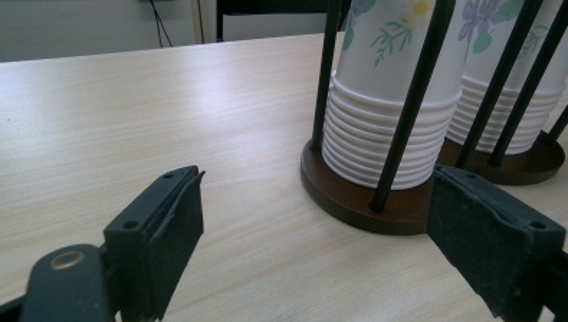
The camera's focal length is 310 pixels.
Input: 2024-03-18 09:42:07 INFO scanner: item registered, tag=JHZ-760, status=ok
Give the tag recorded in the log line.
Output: JHZ-760
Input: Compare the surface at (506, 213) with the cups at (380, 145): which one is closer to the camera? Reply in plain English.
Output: It looks like the surface at (506, 213) is nearer.
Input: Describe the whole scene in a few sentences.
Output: Two stacks of white paper cups with a floral print stand upside down in dark holders on a light wood-grain table. The black jaws of a gripper reach in from the lower left and lower right. Behind the table there is a pale wall or panel with a dark cable hanging in front of it.
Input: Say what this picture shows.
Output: A gripper's black jaws are open over a pale wooden table, near dark holders filled with stacked floral cups.
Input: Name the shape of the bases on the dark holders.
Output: Round, like discs
